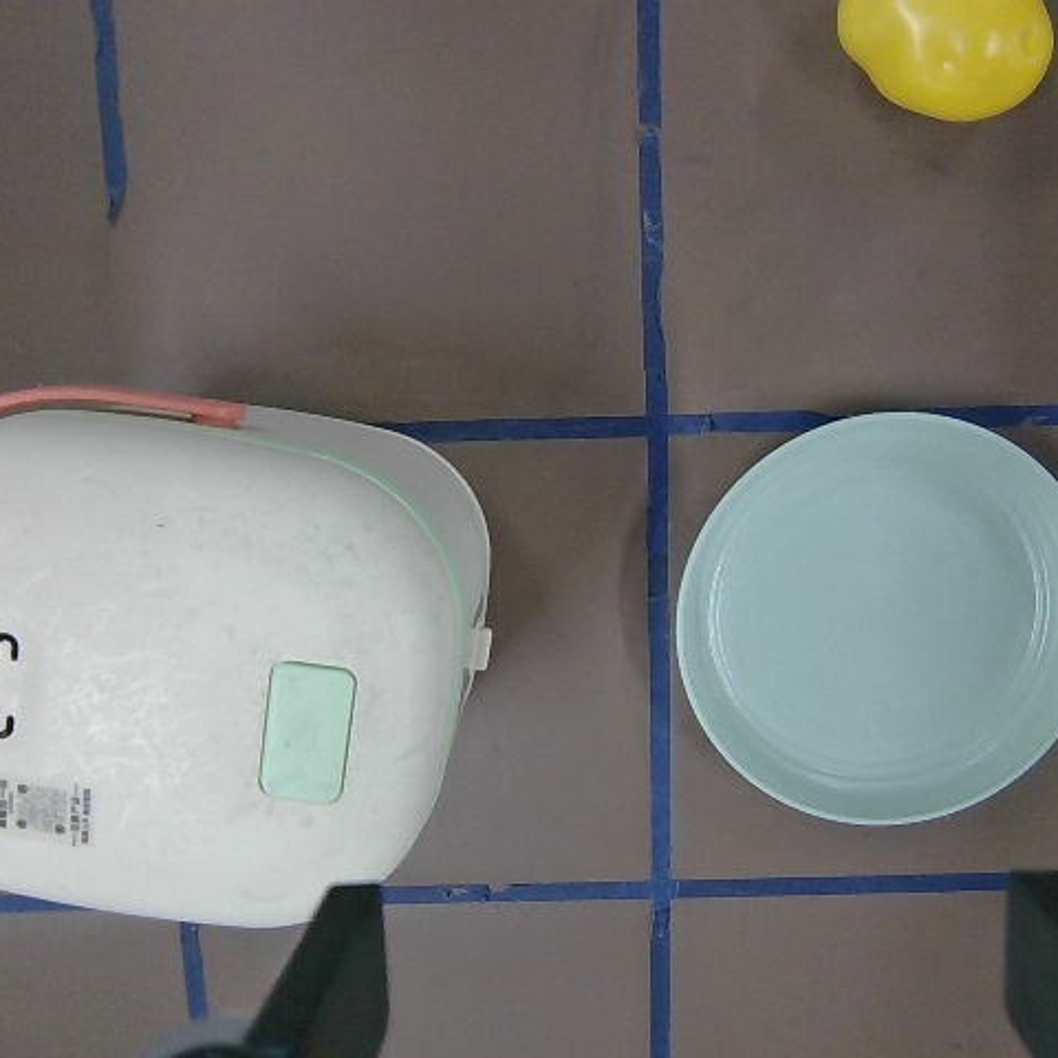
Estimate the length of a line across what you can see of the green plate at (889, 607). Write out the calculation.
Real span ≈ 20.1 cm
Edge pixels: (889, 415), (889, 823)
Span in the image = 823 − 415 = 408 px
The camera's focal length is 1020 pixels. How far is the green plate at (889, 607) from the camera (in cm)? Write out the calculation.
Depth = focal length × real span ÷ span in the image = 1020 × 20.1 ÷ 408 = 50.2 cm
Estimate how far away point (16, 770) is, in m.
0.317
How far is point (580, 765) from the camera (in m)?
0.515
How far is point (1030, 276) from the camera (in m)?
0.473
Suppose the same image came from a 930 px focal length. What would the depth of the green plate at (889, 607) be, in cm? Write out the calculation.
Depth = focal length × real span ÷ span in the image = 930 × 20.1 ÷ 408 = 45.8 cm
